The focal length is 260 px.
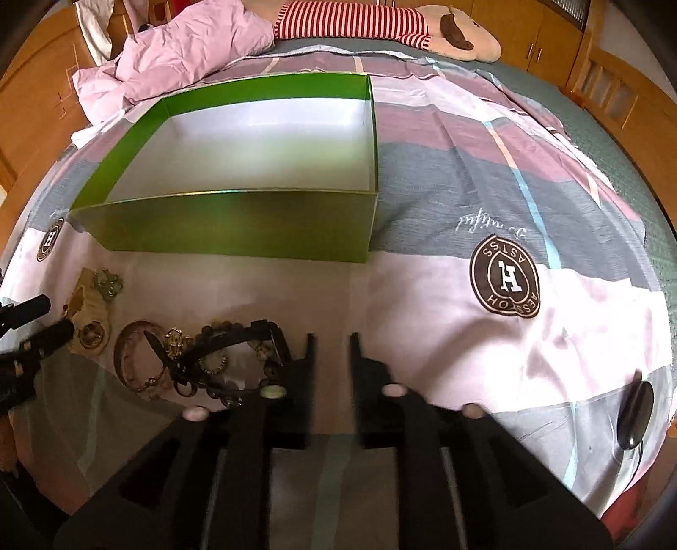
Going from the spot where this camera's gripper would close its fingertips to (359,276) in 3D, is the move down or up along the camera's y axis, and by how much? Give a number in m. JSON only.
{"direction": "up", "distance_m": 0.036}

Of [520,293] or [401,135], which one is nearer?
[520,293]

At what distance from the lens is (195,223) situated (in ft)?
0.52

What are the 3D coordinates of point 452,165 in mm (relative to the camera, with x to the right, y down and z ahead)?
(130, -123, 249)

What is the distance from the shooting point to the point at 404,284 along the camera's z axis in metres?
0.18

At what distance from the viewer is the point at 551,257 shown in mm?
193

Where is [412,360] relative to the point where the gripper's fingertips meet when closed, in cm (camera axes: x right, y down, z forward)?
(5.0, 1.8, 3.0)

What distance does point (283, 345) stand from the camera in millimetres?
158

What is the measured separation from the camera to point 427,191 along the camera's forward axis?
0.23 meters

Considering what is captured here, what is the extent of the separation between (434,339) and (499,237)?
11.9 centimetres

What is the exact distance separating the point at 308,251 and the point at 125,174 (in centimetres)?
24.0

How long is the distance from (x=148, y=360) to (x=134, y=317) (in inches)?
1.65

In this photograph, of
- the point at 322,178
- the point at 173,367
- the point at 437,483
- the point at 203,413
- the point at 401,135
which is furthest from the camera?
the point at 401,135

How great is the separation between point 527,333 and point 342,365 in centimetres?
14.2

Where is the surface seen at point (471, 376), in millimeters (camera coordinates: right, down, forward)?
(90, 66, 146)

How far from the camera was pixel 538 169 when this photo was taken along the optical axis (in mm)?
261

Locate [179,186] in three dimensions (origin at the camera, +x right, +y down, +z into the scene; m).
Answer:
(-0.169, -0.097, 0.236)

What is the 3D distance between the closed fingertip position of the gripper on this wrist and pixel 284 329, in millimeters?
53

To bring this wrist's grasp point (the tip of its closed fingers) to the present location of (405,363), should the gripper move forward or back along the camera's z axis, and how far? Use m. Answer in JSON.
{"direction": "forward", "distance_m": 0.029}

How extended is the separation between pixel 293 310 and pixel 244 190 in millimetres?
86

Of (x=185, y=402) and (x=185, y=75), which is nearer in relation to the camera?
(x=185, y=402)

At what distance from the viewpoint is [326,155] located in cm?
25.2

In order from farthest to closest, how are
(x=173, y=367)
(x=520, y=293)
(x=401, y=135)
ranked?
(x=401, y=135) > (x=520, y=293) > (x=173, y=367)

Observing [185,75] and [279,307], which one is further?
[185,75]

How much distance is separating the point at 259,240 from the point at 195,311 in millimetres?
72

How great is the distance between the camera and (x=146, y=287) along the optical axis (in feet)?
0.60

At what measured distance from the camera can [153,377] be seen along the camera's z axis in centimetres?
14.8
